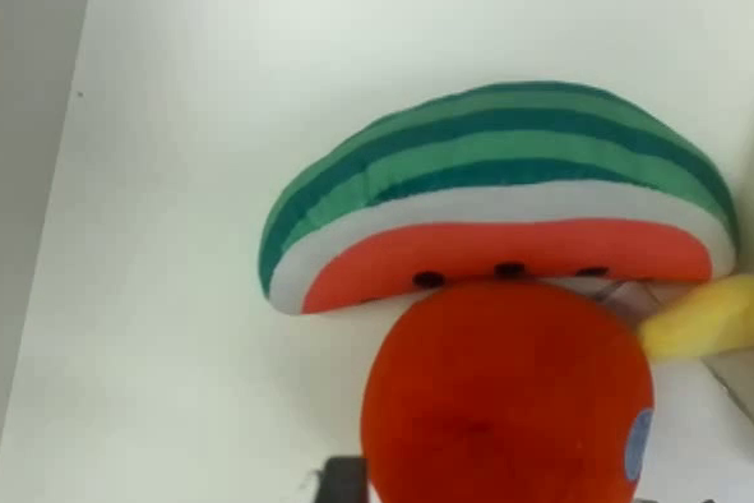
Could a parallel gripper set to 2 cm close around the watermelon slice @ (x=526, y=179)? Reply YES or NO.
NO.
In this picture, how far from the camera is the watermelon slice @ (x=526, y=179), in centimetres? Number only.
23.1
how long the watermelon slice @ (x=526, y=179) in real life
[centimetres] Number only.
11.9
